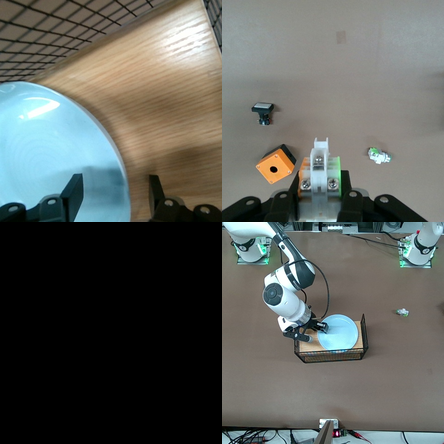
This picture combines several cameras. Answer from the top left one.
To aim the arm at the plate at (32, 159), jog it 3.3 inches to the left and 0.5 inches up.
In camera coordinates, the plate at (32, 159) has a depth of 7.5 inches.
